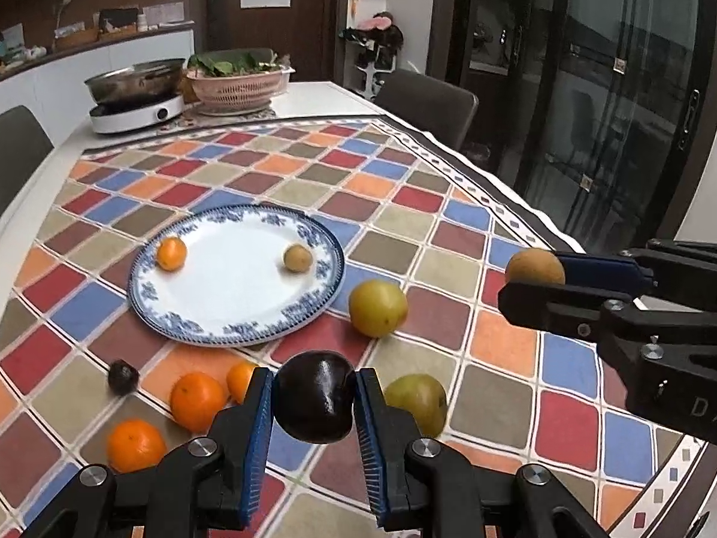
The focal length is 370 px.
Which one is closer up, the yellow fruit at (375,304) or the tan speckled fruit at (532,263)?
tan speckled fruit
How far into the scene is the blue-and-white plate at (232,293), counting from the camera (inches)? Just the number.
13.5
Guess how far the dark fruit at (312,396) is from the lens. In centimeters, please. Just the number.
10.8
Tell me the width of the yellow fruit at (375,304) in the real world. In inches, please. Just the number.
1.9
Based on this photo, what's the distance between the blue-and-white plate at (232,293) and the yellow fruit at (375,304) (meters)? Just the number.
0.138
